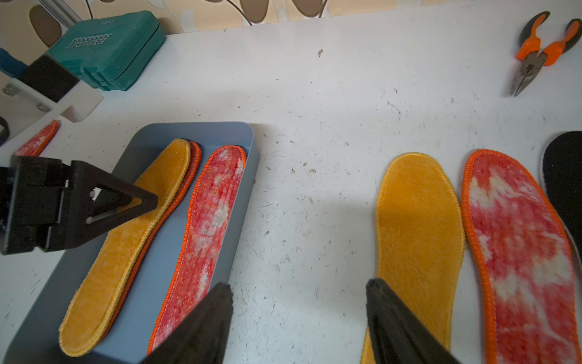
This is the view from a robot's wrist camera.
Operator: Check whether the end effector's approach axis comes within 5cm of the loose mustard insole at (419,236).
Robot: nope
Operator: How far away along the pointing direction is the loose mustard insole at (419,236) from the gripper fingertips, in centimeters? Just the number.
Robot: 9.1
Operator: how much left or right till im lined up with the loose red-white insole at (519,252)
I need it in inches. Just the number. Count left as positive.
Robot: -7.5
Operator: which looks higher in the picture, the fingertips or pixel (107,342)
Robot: the fingertips
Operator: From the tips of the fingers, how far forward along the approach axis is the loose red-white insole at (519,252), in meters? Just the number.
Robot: 0.068
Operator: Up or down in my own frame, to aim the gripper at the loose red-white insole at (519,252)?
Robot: down
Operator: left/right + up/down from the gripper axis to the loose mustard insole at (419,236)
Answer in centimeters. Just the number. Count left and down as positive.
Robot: -11.7, 4.7
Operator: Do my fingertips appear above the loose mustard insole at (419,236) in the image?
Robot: nope
